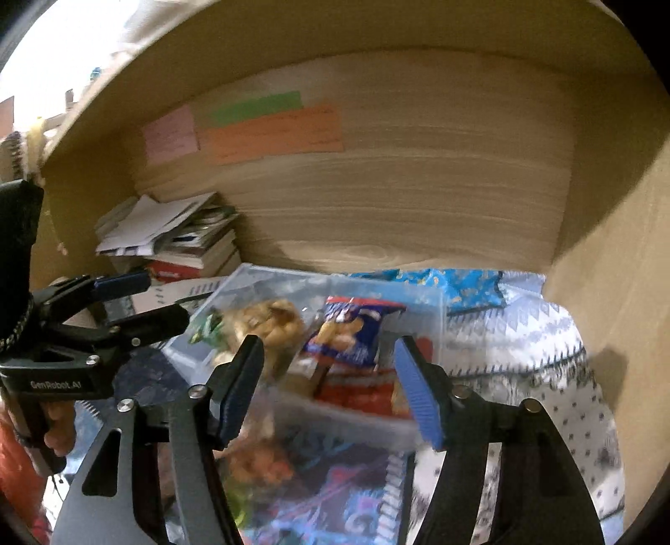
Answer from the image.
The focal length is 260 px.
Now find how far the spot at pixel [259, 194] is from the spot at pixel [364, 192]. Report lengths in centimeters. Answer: 15.8
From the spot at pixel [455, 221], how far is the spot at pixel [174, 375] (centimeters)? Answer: 41.6
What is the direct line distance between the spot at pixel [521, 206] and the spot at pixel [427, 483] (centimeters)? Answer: 32.9
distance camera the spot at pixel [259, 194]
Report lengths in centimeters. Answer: 36.6
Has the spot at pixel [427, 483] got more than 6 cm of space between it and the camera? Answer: Yes.
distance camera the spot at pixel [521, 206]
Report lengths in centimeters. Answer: 25.8
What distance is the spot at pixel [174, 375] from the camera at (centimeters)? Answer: 27.2
